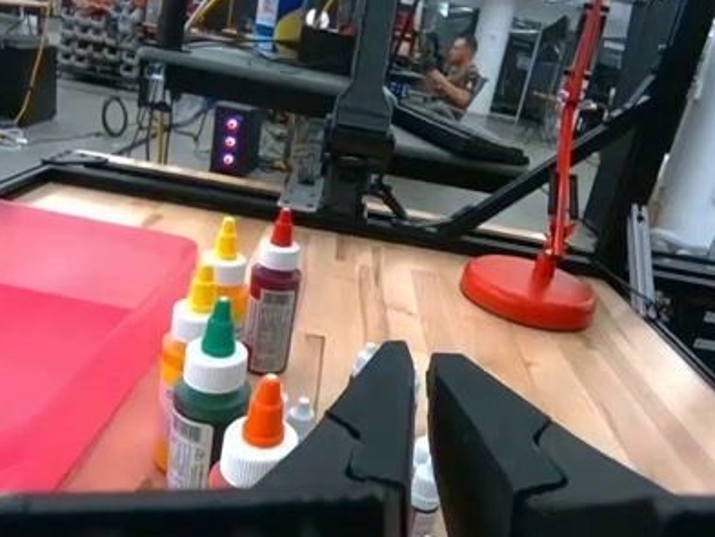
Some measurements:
Q: Which is the far one, the spot at pixel 632,179 or the spot at pixel 91,42?
A: the spot at pixel 91,42
Q: Does the spot at pixel 408,175 sit beyond the 780 millimetres mark from the camera?
A: yes
Q: Depth reading at the spot at pixel 202,341? A rough figure will do. Say it as you would aloud.
A: two hundred sixty-two millimetres
Q: Is the spot at pixel 599,481 nearer to the point the photo was taken from than the spot at pixel 115,510?
A: no
Q: How far off is the spot at pixel 475,30 from whoever took this picture? A rough figure will do. Say it as you would aloud.
A: four thousand two hundred six millimetres
